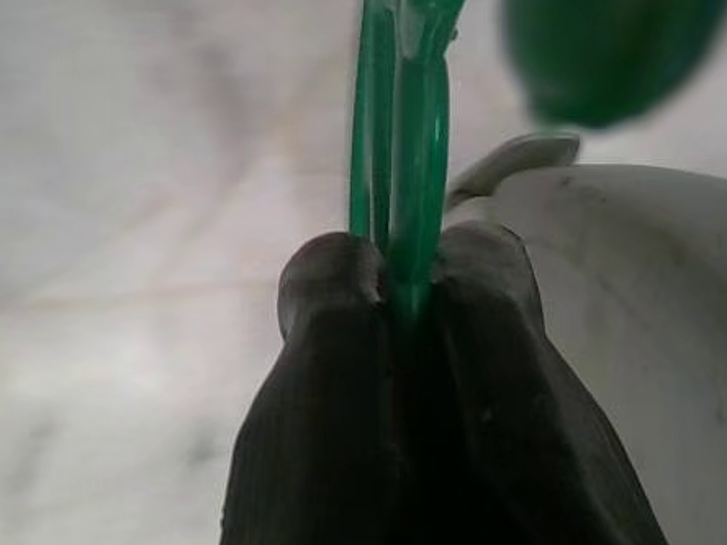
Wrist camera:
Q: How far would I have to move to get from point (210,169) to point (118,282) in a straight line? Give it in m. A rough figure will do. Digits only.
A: 0.14
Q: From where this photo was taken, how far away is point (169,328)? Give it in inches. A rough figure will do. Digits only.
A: 24
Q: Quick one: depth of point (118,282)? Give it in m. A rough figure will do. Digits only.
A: 0.60
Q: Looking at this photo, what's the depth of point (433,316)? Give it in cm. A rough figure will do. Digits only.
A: 7
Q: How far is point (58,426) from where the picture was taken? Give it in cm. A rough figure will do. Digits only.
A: 66
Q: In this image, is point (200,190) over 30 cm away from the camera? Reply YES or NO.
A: YES.
